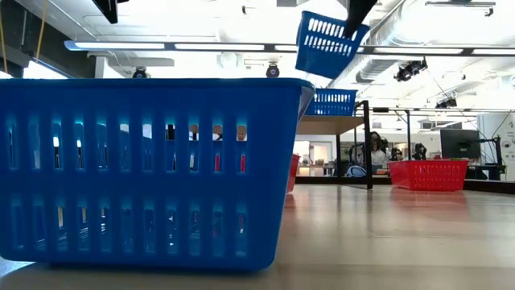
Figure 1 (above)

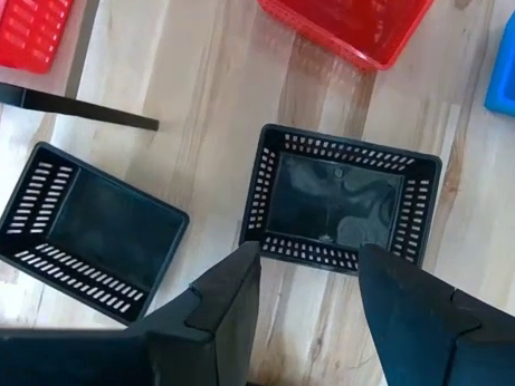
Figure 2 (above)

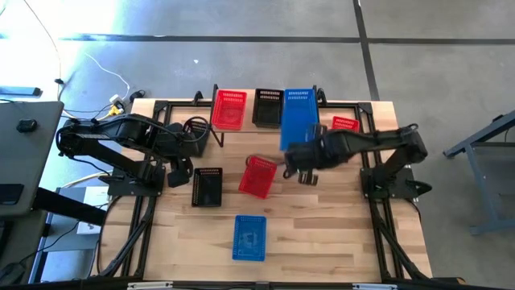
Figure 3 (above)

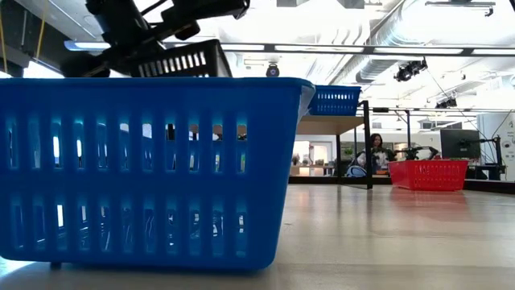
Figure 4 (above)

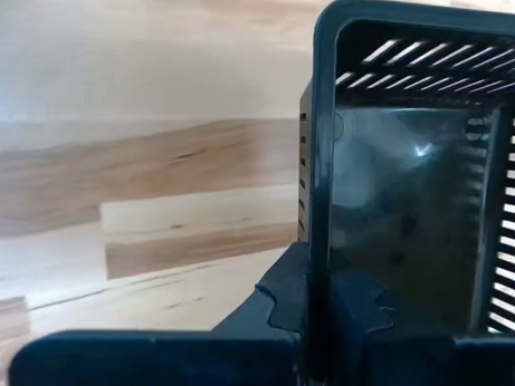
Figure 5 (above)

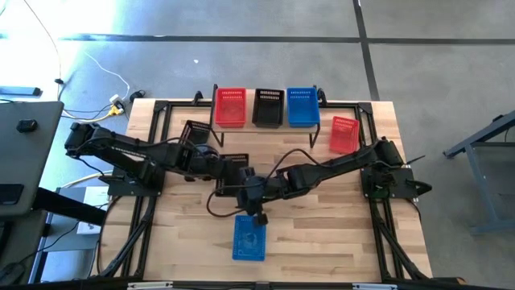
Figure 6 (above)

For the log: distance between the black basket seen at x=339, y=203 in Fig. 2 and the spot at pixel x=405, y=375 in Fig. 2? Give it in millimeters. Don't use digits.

two hundred ninety-one millimetres

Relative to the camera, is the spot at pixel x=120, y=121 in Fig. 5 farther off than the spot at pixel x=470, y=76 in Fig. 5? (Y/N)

Y

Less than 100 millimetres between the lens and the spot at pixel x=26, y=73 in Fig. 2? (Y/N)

N

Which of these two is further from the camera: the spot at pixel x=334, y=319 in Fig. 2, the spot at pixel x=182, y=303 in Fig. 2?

the spot at pixel x=334, y=319 in Fig. 2

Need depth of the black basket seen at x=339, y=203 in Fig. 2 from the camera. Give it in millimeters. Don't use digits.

three hundred fifty-nine millimetres

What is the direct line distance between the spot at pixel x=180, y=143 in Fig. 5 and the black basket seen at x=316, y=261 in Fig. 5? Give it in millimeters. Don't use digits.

one hundred fifty-three millimetres

